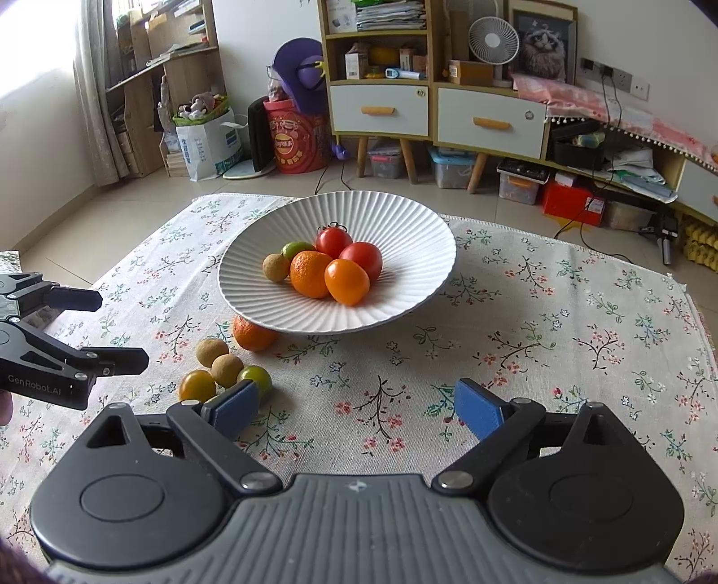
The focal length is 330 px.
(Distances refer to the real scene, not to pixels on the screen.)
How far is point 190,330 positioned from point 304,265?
0.13m

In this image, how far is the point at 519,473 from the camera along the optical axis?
2.13 inches

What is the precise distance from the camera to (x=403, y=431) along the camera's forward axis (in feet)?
0.68

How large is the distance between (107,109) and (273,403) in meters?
2.34

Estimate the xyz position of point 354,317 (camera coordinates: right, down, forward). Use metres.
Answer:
(-0.001, 0.009, 0.239)

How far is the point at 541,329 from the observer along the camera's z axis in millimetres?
256

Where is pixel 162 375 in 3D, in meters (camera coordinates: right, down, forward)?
(-0.168, 0.061, 0.250)

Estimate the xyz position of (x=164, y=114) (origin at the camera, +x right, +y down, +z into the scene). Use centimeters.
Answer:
(-98.5, -98.1, 130.4)

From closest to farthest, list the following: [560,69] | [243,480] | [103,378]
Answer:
[243,480]
[103,378]
[560,69]

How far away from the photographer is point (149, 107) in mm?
1562

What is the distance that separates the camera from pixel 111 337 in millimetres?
287

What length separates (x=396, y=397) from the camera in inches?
8.93

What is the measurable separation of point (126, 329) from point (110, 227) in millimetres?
1457

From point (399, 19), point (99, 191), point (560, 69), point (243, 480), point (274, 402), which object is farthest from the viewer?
point (99, 191)

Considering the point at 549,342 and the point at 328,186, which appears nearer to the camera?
the point at 549,342

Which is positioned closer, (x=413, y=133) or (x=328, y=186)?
(x=413, y=133)

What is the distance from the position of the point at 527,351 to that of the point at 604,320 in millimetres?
100

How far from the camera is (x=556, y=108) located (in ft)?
2.49

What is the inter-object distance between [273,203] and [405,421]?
35.8 centimetres

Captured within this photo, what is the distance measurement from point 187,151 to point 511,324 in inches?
66.31

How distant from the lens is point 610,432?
0.220 ft

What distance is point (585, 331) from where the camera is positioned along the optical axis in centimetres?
24.7
